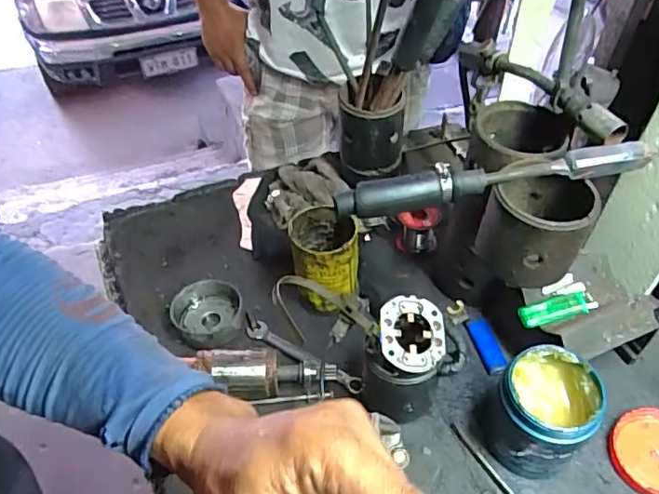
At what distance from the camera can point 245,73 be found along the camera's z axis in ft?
3.859

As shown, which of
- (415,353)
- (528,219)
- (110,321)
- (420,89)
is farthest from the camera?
(420,89)

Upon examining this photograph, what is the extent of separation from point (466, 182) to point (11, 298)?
33.3 cm

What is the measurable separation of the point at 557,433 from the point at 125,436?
346 millimetres

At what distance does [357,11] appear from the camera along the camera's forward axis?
92.7cm

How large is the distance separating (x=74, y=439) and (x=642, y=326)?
1.304 metres

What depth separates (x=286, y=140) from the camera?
4.016 feet

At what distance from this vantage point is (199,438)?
272 millimetres

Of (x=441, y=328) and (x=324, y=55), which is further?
(x=324, y=55)

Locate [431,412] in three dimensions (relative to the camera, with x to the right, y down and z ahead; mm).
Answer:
(109, 177, 573)

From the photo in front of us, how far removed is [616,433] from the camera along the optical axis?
541 millimetres

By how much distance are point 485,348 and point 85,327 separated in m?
0.435

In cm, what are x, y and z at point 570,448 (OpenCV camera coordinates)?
(21.2, 17.8, 46.3)

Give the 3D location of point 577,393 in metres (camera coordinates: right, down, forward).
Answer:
(0.234, 0.139, 0.499)

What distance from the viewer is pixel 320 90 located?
1.078 meters

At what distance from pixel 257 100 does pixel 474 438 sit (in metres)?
0.851

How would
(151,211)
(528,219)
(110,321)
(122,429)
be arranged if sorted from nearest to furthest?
(122,429) < (110,321) < (528,219) < (151,211)

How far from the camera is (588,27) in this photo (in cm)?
204.8

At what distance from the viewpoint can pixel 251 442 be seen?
241 mm

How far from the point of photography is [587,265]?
595mm

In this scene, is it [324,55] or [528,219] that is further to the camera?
[324,55]

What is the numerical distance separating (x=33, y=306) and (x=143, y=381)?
0.088 m

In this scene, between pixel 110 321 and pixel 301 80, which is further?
pixel 301 80
